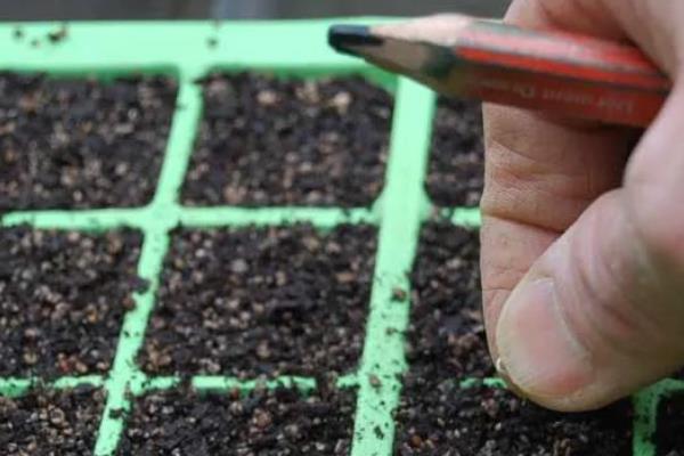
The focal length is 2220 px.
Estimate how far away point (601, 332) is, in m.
0.29
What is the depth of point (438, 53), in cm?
29.8
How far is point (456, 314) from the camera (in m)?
0.38
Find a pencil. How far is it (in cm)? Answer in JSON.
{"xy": [513, 66], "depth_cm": 29.6}
